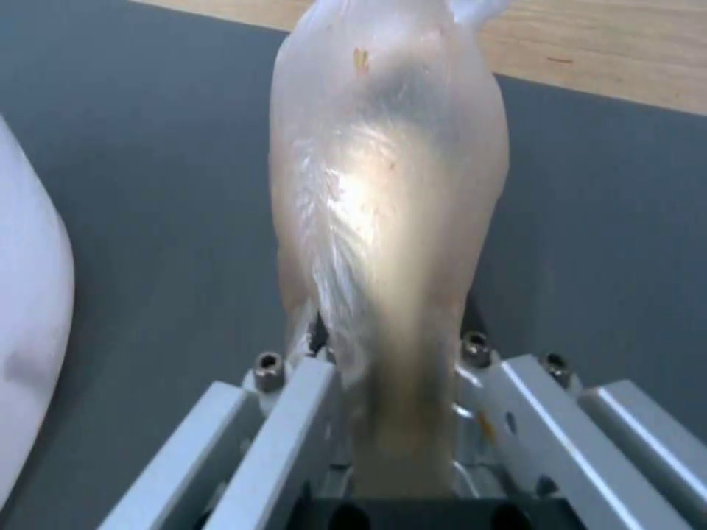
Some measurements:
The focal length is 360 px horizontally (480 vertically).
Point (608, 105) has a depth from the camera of 16.3 centimeters.
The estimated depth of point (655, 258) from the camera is 12.6 centimeters.
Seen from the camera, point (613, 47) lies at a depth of 18.4 centimeters.
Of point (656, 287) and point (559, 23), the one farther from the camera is point (559, 23).
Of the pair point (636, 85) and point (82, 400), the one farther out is point (636, 85).
